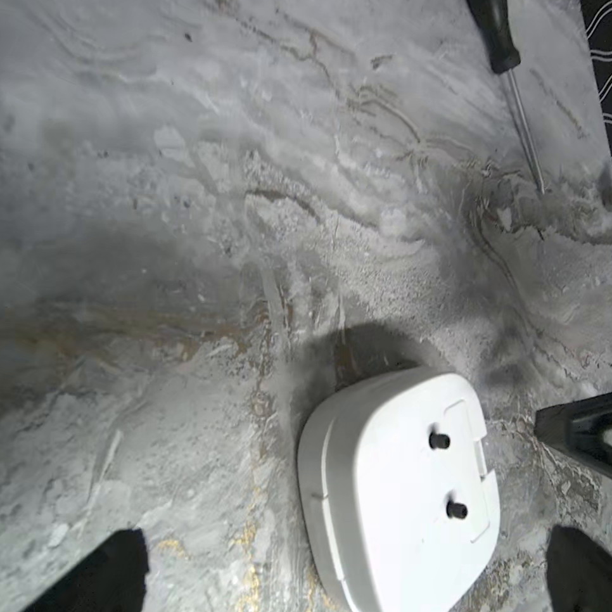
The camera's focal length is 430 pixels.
[INFO] L/R of the shared round white plastic alarm w.r.t. gripper: right
[INFO] distance from camera to the shared round white plastic alarm (inches): 7
